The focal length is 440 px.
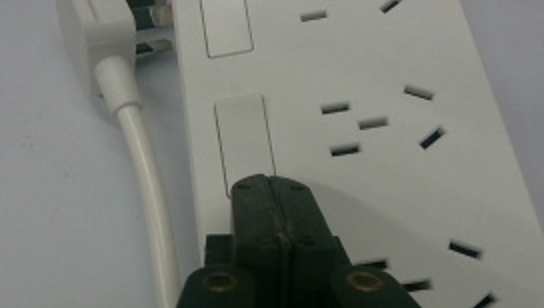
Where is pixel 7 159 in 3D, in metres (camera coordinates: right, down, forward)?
(-0.095, 0.002, 0.148)

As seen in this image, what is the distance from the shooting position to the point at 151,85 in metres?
0.157

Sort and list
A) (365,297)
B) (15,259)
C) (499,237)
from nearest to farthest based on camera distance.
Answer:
(365,297)
(499,237)
(15,259)

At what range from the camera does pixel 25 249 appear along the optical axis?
136 mm

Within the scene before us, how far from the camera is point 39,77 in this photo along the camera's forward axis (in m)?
0.160

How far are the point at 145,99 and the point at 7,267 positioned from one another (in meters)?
0.074

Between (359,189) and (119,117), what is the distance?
7.4cm

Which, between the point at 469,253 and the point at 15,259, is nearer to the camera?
the point at 469,253

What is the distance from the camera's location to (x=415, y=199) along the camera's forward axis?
0.376ft

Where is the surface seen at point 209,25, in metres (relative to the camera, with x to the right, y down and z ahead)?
(-0.020, -0.039, 0.136)

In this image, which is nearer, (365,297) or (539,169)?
(365,297)

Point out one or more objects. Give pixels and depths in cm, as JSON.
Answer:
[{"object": "plug", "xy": [91, 13], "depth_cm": 12.7}, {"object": "power strip", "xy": [405, 149], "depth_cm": 12.0}, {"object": "rocker switch", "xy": [243, 133], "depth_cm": 12.3}]

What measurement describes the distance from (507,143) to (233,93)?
0.074 m

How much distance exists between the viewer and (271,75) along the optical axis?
12.9cm

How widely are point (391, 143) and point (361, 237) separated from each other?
2.7 cm

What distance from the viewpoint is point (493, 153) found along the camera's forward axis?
11.8cm

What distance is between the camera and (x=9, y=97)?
0.515 ft

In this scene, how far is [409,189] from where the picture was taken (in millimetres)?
116
